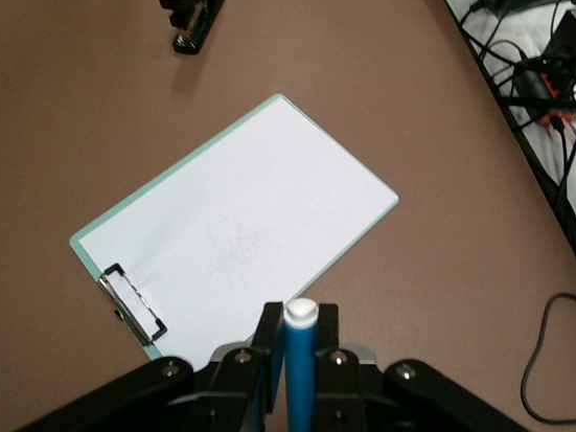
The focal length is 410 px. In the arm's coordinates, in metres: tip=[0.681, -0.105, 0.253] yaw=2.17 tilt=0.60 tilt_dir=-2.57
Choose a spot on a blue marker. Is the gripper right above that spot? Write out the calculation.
Blue marker: pixel (300, 368)
Spot straight below the gripper: (303, 330)
Offset right in the picture ≈ -0.001 m
Offset up in the picture ≈ -0.015 m
Picture right, in the arm's axes = (cos(yaw), sin(yaw)) = (cos(2.17), sin(2.17)) = (-0.564, 0.826)
Picture up, in the arm's axes = (-sin(yaw), cos(yaw)) = (-0.826, -0.564)
Move = offset right × picture right + offset up × picture up = -0.001 × (-0.564, 0.826) + (-0.015) × (-0.826, -0.564) = (0.013, 0.008) m
Goal = tip + move = (0.681, -0.105) + (0.013, 0.008) = (0.694, -0.097) m
Length of the move = √(0.013² + 0.008²) = 0.015 m
Lined up (within 0.02 m)? 0.015 < 0.02, so yes
